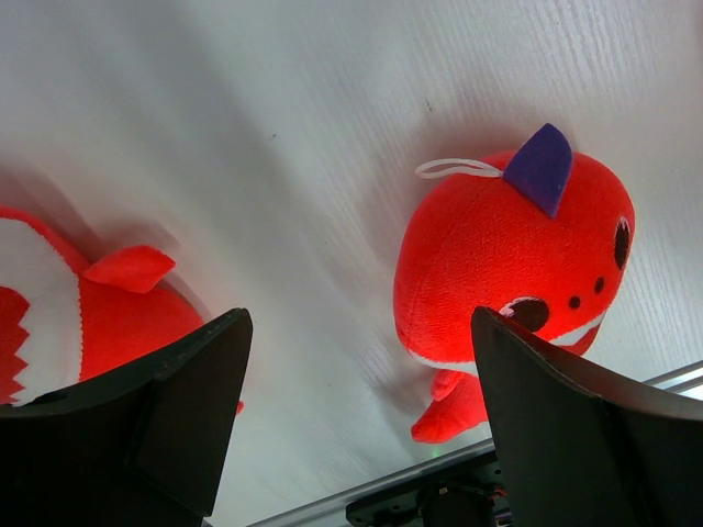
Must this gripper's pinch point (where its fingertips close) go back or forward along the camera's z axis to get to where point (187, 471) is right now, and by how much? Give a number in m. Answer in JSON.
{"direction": "back", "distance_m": 0.053}

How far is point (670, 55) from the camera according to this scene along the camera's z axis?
0.219m

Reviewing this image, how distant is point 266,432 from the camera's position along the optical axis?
35.7 cm

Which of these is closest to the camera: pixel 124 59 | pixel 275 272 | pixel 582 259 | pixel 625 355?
pixel 582 259

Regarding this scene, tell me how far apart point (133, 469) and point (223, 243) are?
20.4cm

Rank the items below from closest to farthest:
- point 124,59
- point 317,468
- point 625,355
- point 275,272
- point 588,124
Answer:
point 124,59 → point 588,124 → point 275,272 → point 625,355 → point 317,468

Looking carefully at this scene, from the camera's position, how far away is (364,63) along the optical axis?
21.8 cm

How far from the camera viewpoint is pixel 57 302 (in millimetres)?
217

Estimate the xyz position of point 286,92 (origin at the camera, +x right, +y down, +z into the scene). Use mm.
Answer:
(-37, -90, 224)

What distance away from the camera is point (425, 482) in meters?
0.386

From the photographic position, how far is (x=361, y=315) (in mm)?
298

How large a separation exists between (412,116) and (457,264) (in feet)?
0.313

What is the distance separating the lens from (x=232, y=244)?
10.56 inches

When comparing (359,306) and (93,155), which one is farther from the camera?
(359,306)

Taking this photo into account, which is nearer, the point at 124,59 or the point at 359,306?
the point at 124,59

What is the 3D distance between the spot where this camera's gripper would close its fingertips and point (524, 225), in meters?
0.080

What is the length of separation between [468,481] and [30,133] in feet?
1.350

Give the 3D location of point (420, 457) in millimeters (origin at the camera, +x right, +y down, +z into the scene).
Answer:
(56, 171, 378)

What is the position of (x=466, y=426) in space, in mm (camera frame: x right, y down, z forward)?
(76, 114, 299)

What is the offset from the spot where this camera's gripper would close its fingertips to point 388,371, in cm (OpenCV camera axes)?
(2.3, 6.2, 17.6)

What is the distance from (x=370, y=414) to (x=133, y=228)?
22.4 centimetres

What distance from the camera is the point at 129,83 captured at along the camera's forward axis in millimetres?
220

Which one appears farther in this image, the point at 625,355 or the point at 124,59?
the point at 625,355

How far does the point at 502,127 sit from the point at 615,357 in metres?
0.206

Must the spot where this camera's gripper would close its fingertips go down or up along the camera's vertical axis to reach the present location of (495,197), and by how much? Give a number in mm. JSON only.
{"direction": "up", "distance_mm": 47}

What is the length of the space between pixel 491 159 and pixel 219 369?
0.149m

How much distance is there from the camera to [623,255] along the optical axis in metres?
0.191
